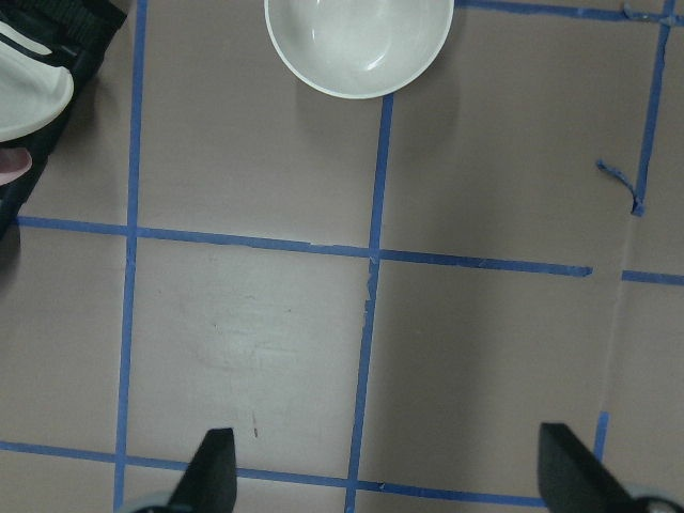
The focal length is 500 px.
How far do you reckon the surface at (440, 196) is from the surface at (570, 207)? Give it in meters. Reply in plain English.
The Euclidean distance from the surface at (440, 196) to the surface at (570, 207) measures 0.121 meters.

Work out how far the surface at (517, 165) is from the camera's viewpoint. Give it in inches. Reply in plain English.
In this image, the depth of the surface at (517, 165) is roughly 18.1 inches.

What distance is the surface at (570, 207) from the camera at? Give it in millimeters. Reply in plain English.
In this image, the depth of the surface at (570, 207) is roughly 466 millimeters.

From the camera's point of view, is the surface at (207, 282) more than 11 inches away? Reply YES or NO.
YES

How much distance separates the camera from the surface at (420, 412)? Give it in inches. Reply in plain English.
The surface at (420, 412) sits 19.7 inches from the camera.

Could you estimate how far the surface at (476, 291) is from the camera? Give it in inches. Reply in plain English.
Relative to the camera, the surface at (476, 291) sits at a depth of 18.9 inches.

